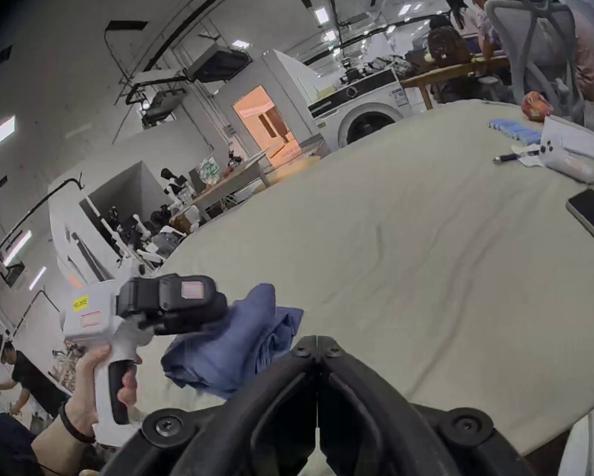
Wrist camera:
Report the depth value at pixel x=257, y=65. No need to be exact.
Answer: That's 468 centimeters.
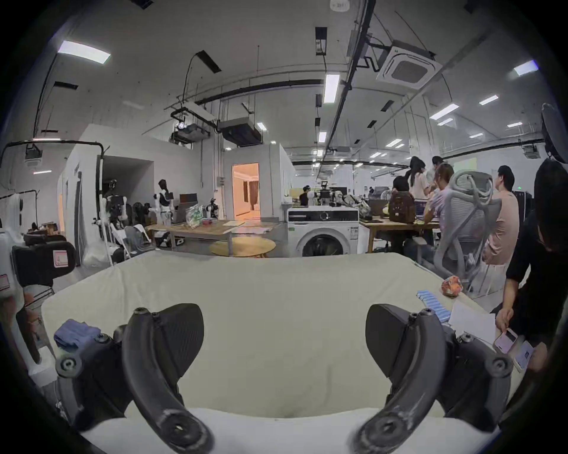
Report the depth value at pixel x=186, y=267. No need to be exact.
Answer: That's 89 centimeters.
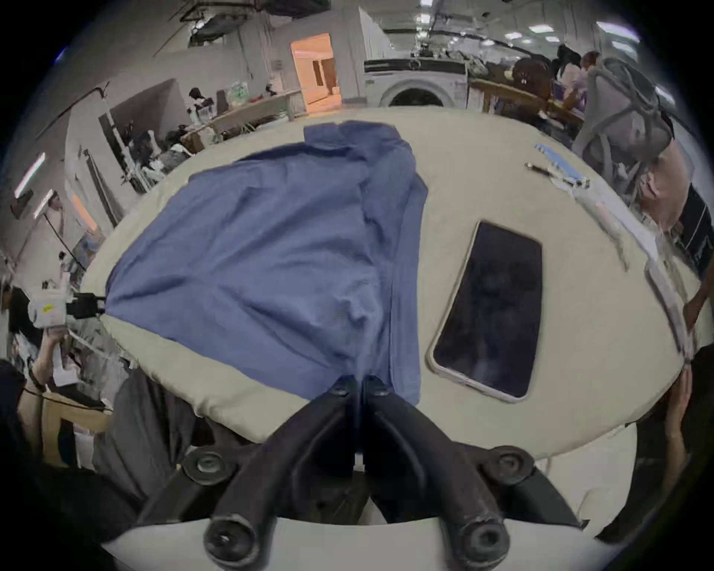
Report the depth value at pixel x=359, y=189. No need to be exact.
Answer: That's 22 centimeters.
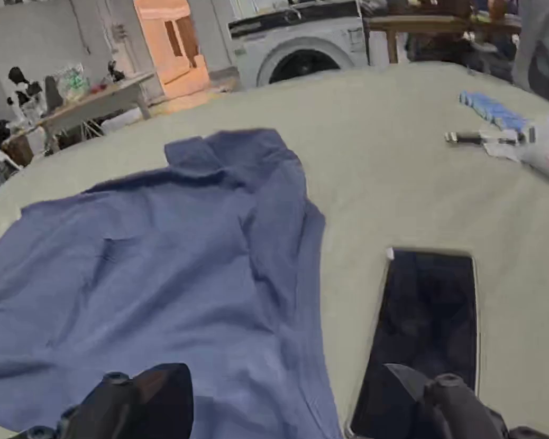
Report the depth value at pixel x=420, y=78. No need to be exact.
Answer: That's 71 centimeters.
